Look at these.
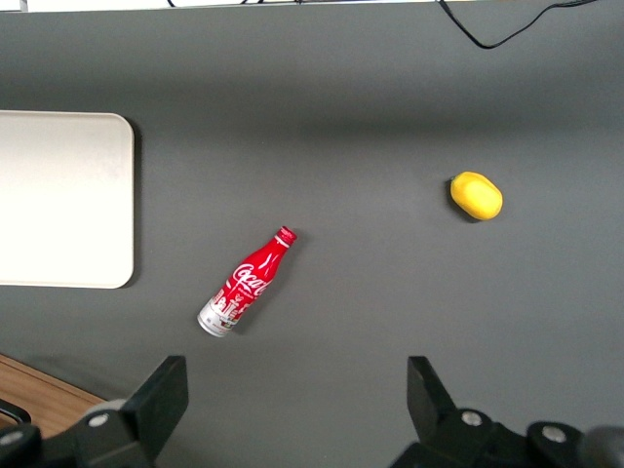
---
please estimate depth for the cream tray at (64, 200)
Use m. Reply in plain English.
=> The range from the camera to the cream tray at (64, 200) is 0.583 metres.
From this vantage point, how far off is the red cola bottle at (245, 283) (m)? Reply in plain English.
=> Along the camera's viewing axis, the red cola bottle at (245, 283) is 0.539 metres out.
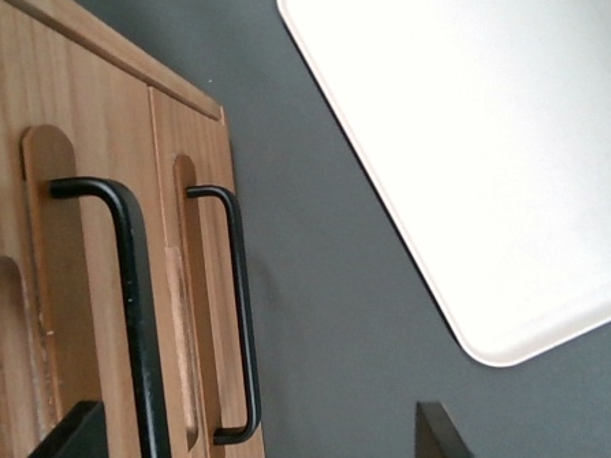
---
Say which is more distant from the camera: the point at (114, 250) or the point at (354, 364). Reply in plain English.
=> Of the point at (114, 250) and the point at (354, 364), the one farther from the camera is the point at (354, 364).
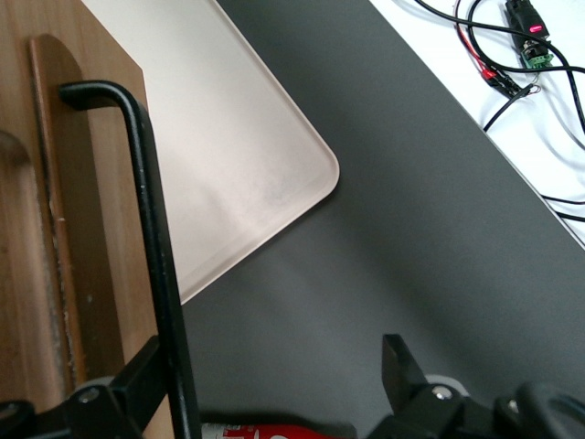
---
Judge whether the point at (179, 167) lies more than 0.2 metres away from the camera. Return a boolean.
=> true
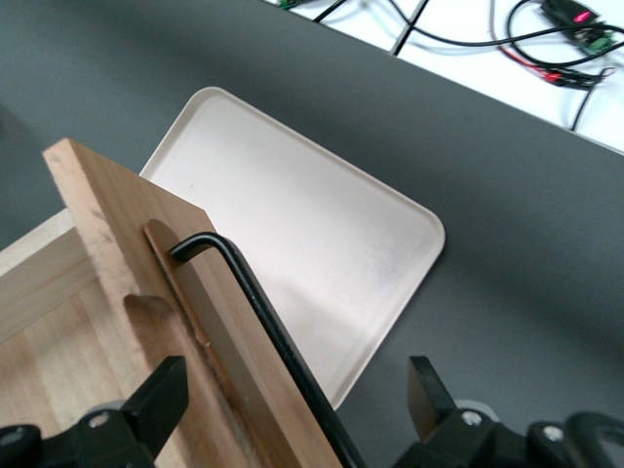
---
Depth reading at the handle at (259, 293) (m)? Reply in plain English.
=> Measured from the camera, the handle at (259, 293) is 0.170 metres away.
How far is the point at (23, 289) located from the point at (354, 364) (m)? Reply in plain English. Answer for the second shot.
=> The segment joining the point at (23, 289) and the point at (354, 364) has a length of 0.338 metres.
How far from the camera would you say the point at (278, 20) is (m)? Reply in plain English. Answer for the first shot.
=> The point at (278, 20) appears at a camera distance of 0.564 metres.
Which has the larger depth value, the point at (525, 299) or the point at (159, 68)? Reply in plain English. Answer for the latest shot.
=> From the camera's viewpoint, the farther of the point at (525, 299) and the point at (159, 68) is the point at (159, 68).
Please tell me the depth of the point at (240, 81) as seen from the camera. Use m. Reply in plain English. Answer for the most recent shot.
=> From where the picture was taken, the point at (240, 81) is about 0.508 metres away.
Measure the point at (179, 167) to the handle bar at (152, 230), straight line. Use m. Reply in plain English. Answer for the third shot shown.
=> As the crow flies, the point at (179, 167) to the handle bar at (152, 230) is 0.302 metres.
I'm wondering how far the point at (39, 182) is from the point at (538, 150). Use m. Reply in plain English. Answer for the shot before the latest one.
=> Measured in 3D, the distance from the point at (538, 150) to the point at (39, 182) is 0.487 metres.
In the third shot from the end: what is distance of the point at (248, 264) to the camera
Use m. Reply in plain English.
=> Judging by eye, the point at (248, 264) is 0.474 metres from the camera.
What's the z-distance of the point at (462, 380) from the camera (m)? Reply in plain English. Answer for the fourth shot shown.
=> The camera depth at the point at (462, 380) is 0.405 metres.
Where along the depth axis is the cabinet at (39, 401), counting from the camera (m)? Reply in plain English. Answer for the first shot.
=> The estimated depth of the cabinet at (39, 401) from the camera is 0.544 metres.
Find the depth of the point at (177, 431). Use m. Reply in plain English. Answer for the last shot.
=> The distance between the camera and the point at (177, 431) comes out to 0.135 metres.
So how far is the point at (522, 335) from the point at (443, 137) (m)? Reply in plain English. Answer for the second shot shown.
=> The real-world distance between the point at (522, 335) and the point at (443, 137) is approximately 0.178 metres.
